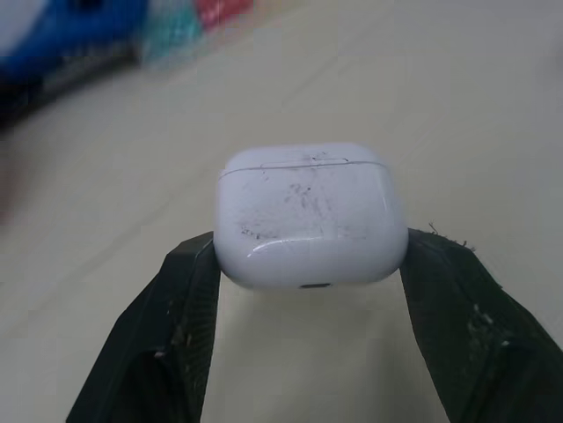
Query: Which is nearer in depth, the white earbud case near (x=310, y=216) or the point at (x=182, y=310)?
Result: the point at (x=182, y=310)
Query: For the point at (x=441, y=397) and the point at (x=252, y=189), whose distance to the camera is larger?
Result: the point at (x=252, y=189)
Query: How far does the point at (x=338, y=200) lie from the point of view of this shot in mm?
Result: 89 millimetres
Query: Check whether the distance from the camera to the point at (x=201, y=271) is below 40 millimetres.
Result: no
Query: At what distance from the camera does the point at (x=256, y=227) appear in mm?
Result: 86 millimetres
Query: Is the camera more than 39 millimetres away from the point at (x=391, y=229)?
Result: yes
Query: What's the 3D distance the point at (x=391, y=229) to the white earbud case near (x=310, y=216) in mm?
Result: 20 millimetres
